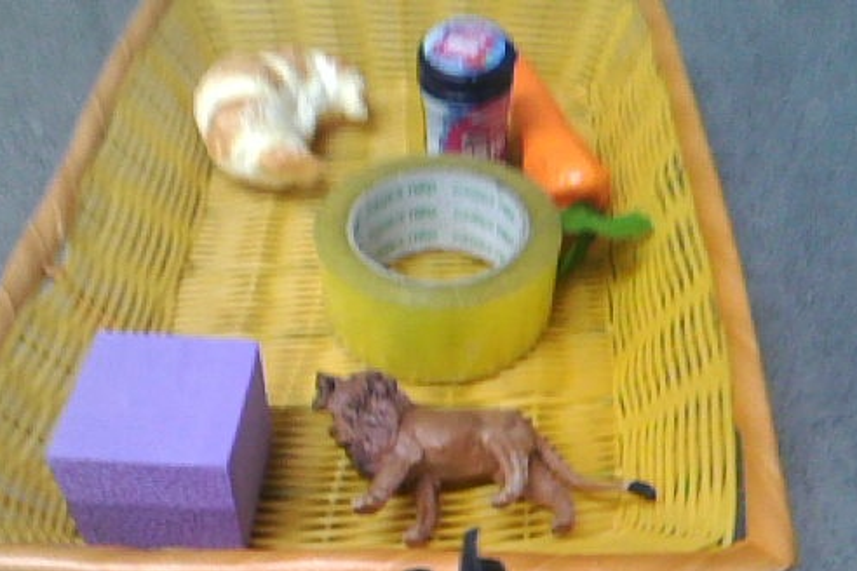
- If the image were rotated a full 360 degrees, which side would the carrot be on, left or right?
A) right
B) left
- A
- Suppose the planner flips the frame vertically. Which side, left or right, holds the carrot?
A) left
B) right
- B
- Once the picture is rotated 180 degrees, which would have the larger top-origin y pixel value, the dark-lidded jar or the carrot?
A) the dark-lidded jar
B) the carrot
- A
